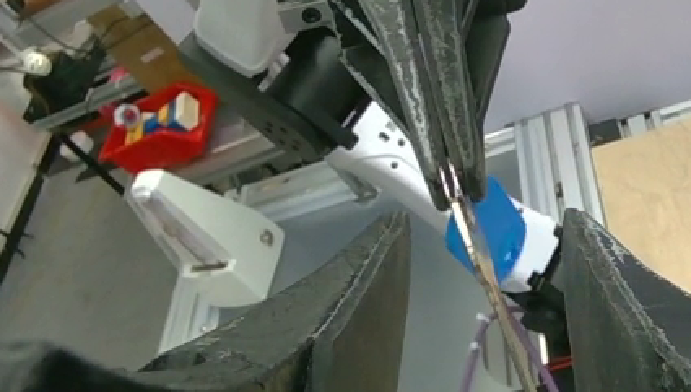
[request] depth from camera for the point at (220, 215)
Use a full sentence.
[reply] Looking through the camera, the point at (220, 215) is about 89.5 cm away.
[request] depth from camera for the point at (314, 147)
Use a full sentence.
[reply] Looking through the camera, the point at (314, 147) is about 53.9 cm away.
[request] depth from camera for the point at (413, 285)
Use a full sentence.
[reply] Looking through the camera, the point at (413, 285) is about 82.8 cm away.
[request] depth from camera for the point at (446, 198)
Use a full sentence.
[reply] Looking through the camera, the point at (446, 198) is about 16.2 cm away.
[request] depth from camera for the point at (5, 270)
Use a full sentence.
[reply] Looking through the camera, the point at (5, 270) is about 285.4 cm away.
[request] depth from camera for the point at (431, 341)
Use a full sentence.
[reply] Looking through the camera, the point at (431, 341) is about 77.1 cm away.
